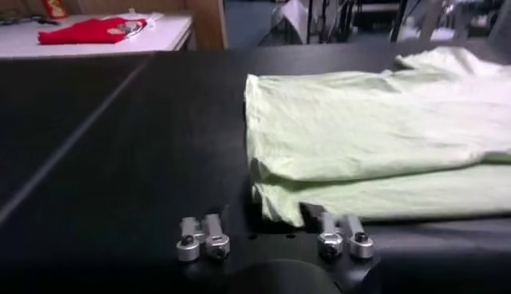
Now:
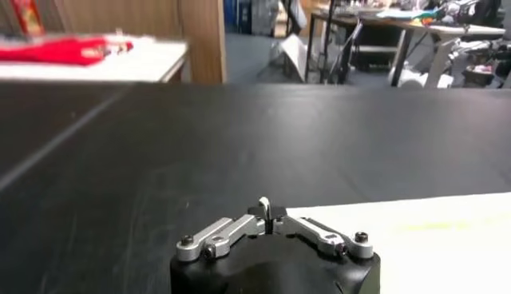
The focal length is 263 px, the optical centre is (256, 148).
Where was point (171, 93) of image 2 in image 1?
[185, 58]
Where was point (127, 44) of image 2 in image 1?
[141, 20]
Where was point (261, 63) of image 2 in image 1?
[263, 30]
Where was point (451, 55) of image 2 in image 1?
[446, 10]
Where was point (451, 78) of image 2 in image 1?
[453, 31]
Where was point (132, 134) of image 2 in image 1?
[163, 85]
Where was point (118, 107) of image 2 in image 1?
[148, 69]
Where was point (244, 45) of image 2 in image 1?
[245, 12]
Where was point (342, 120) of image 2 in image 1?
[310, 68]
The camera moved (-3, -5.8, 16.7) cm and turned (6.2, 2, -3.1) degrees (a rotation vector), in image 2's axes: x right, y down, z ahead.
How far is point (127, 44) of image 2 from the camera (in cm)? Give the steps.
In image 1: (141, 20)
Lens distortion: small
Without the rotation = (141, 20) rotated by (-6.2, -2, 3.1) degrees = (142, 46)
Parallax in x = 142 − 127 = 15 px
Pixels from centre = 142 − 256 = -114 px
Depth = (focal length × move right − pixels from centre × move ahead) / parallax = (263 × (-3) − (-114) × 16.7) / 15 = (-789 − (-1903.8)) / 15 = 1114.8 / 15 = 74.3 cm
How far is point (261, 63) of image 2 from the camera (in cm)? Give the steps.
In image 1: (263, 30)
Lens distortion: small
Without the rotation = (263, 30) rotated by (-6.2, -2, 3.1) degrees = (259, 63)
Parallax in x = 259 − 261 = -2 px, too small to triangulate
Depth ≈ 381.3 cm
